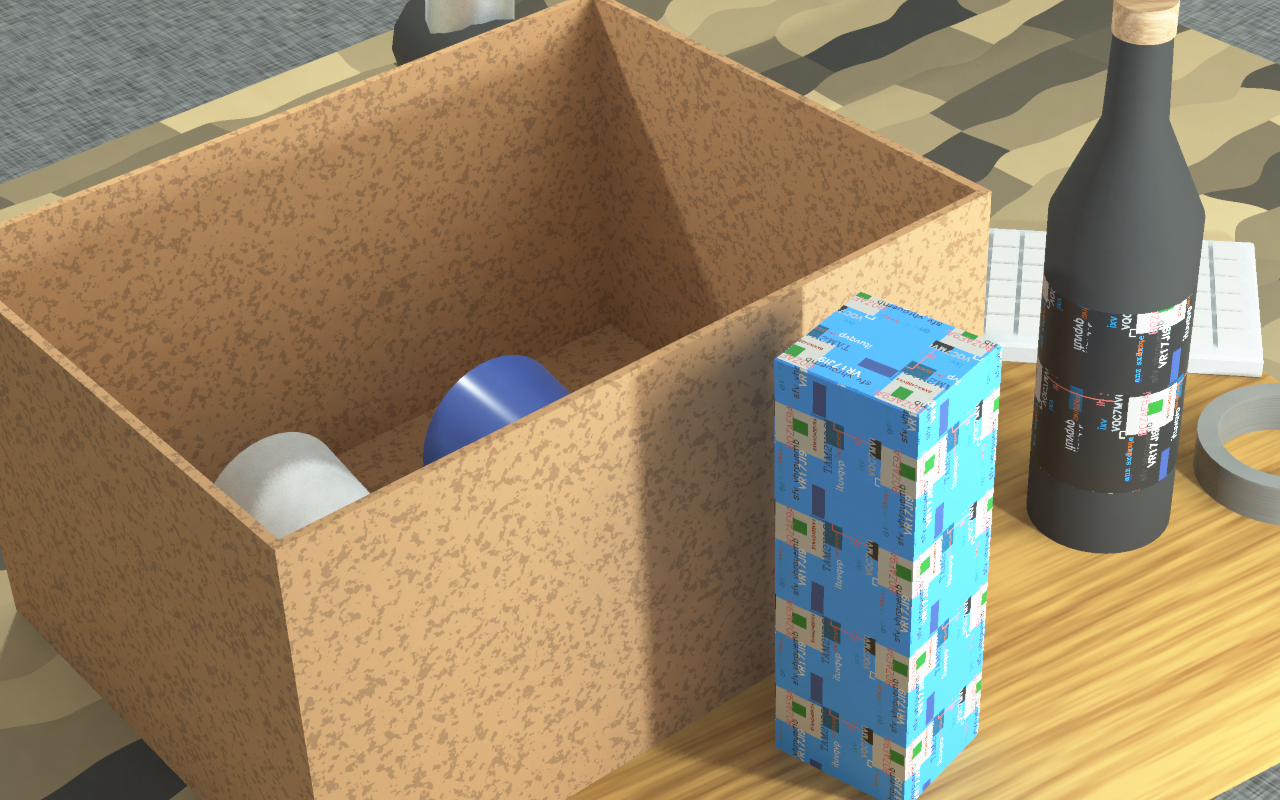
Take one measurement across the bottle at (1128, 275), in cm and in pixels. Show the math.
Physical size ≈ 7.4 cm
Endpoints: (1043, 269), (1197, 281)
Apparent size = √((1197 − 1043)² + (281 − 269)²) = 154 px
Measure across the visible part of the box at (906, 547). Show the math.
Physical size ≈ 9.7 cm
Endpoints: (775, 539), (988, 553)
Apparent size = √((988 − 775)² + (553 − 539)²) = 213 px
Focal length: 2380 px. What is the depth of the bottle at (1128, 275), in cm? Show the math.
Distance = focal length × physical size / apparent size = 2380 × 7.4 / 154 = 114.4 cm
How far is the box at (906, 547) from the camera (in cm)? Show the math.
Distance = focal length × physical size / apparent size = 2380 × 9.7 / 213 = 108.4 cm
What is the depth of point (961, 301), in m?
1.148
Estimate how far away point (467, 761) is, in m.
1.056
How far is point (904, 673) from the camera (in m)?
1.052
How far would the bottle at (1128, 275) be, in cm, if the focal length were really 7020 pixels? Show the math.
Distance = focal length × physical size / apparent size = 7020 × 7.4 / 154 = 337.3 cm
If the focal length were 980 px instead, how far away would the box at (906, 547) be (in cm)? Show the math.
Distance = focal length × physical size / apparent size = 980 × 9.7 / 213 = 44.6 cm
